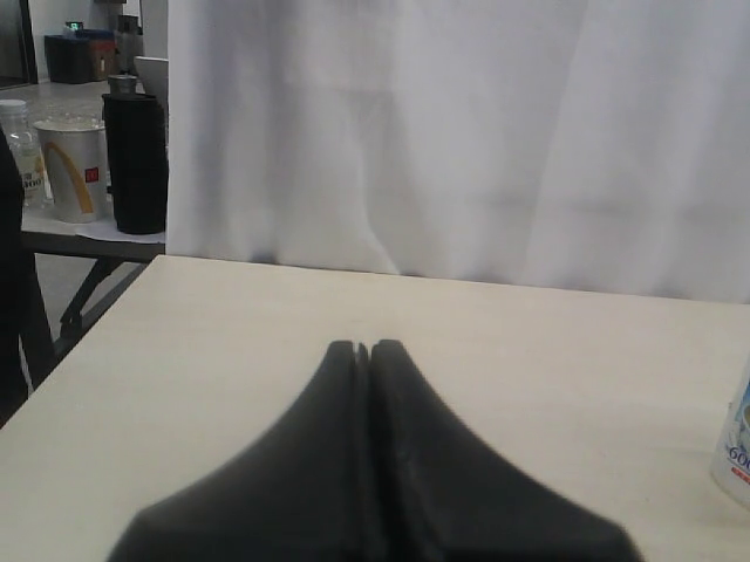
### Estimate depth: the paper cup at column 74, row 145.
The camera is 76.8 centimetres from the paper cup at column 74, row 145.

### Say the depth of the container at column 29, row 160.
It's about 83.4 centimetres away.

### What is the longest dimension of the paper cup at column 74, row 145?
It comes to about 13.9 centimetres.

